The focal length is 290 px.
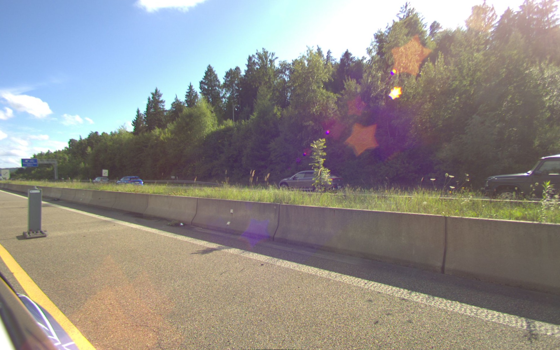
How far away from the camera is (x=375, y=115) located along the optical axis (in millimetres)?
26359

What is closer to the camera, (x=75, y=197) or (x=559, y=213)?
(x=559, y=213)

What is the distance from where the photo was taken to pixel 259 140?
124 ft

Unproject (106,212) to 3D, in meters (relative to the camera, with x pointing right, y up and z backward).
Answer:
(-7.83, -1.71, -13.44)

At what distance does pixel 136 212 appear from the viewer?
11769 mm

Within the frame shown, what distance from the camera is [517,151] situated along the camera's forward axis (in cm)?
2180

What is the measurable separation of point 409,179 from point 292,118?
15017 mm

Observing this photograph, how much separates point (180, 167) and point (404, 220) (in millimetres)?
51667

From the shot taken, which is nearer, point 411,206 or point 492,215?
point 492,215

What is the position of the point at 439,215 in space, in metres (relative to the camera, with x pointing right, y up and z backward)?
(2.59, -0.64, -4.60)

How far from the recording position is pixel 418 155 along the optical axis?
26.2m

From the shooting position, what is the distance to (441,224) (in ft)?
15.0

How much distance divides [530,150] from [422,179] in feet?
24.4

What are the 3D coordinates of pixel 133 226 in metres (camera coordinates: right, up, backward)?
(-4.46, -1.59, -9.16)

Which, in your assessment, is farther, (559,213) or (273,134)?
(273,134)

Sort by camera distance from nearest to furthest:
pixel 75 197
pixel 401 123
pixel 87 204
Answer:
pixel 87 204
pixel 75 197
pixel 401 123

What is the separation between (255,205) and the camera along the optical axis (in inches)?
293

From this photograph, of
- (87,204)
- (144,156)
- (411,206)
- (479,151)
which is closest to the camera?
(411,206)

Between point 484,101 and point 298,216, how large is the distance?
73.1 ft

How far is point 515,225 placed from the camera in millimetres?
3984

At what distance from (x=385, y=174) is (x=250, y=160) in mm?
18641

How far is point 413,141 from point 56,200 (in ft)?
98.5

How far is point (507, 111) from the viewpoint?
20916 mm
